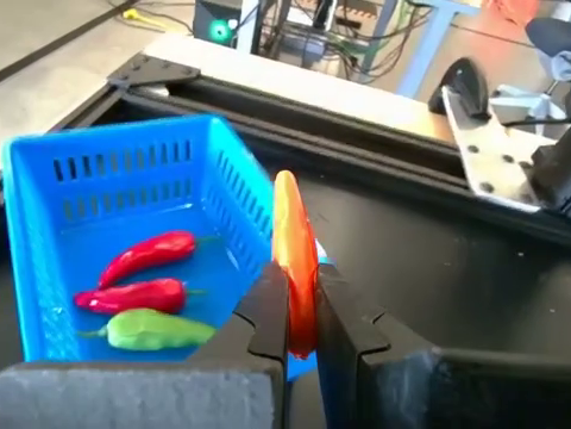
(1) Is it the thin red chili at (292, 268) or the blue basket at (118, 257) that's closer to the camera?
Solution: The thin red chili.
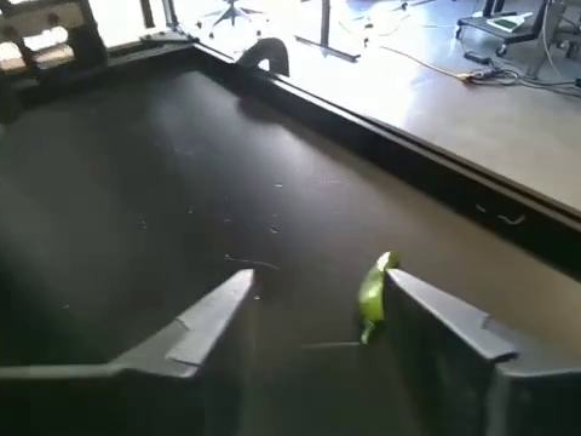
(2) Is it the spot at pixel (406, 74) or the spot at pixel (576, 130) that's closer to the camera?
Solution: The spot at pixel (576, 130).
